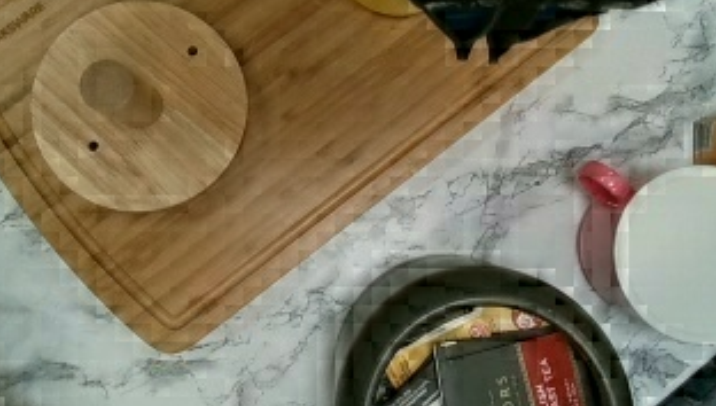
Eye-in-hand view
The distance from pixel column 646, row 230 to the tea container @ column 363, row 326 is 18.9 centimetres.
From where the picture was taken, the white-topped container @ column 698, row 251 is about 44.3 centimetres away.
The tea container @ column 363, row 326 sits 39.6 centimetres from the camera.
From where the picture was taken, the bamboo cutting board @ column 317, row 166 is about 50.1 centimetres away.
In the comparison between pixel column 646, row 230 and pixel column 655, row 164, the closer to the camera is pixel column 646, row 230.
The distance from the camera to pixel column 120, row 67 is 40.6 centimetres.
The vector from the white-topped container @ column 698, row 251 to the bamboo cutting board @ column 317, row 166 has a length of 25.2 centimetres.
